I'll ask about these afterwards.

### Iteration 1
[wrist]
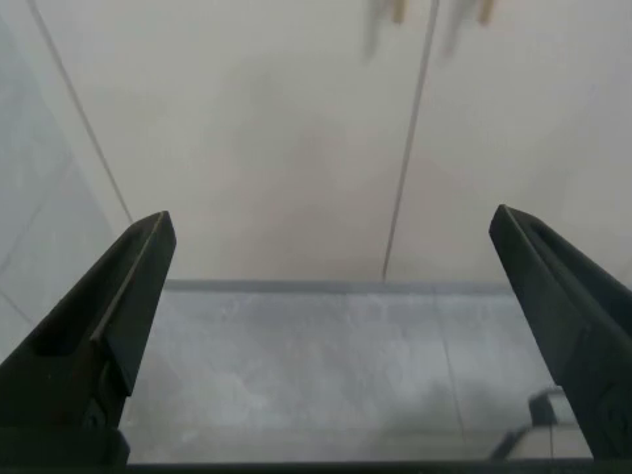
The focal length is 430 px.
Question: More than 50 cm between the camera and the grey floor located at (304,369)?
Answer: Yes.

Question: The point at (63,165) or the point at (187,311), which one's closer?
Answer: The point at (63,165).

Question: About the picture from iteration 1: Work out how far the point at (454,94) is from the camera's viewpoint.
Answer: 49.0 cm.


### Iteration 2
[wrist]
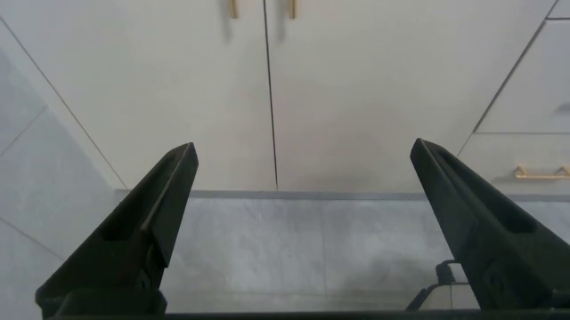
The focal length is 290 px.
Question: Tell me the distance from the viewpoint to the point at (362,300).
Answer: 65.3 cm.


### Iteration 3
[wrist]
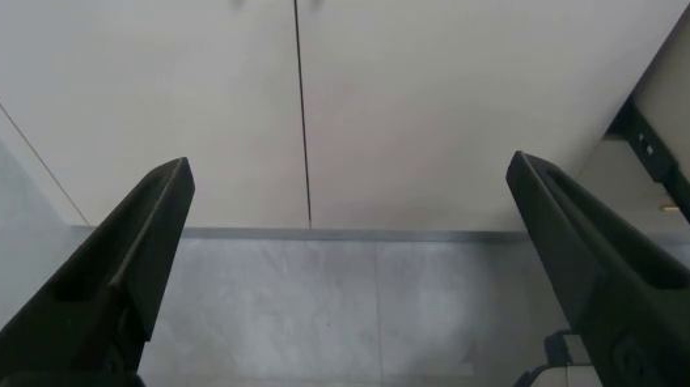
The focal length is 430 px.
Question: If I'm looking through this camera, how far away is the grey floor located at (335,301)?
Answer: 74.7 cm.


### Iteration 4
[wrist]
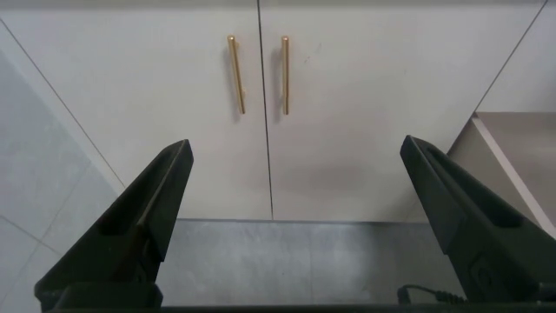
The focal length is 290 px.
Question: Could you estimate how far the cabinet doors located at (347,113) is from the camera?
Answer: 54.5 cm.

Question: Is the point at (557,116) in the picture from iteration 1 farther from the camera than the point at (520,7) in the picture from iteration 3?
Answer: Yes.

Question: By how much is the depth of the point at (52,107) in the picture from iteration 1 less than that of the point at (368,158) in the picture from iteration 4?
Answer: 17.0 cm.

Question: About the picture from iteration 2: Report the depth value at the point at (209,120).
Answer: 55.8 cm.

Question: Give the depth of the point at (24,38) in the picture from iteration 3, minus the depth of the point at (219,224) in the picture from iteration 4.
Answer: -50.5 cm.

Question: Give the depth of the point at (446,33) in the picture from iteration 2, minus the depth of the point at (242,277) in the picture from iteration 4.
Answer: -41.1 cm.

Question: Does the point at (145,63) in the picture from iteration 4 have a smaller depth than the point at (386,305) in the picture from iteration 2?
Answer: Yes.

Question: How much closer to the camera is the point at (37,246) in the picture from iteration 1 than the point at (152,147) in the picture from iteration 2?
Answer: 14.9 cm.

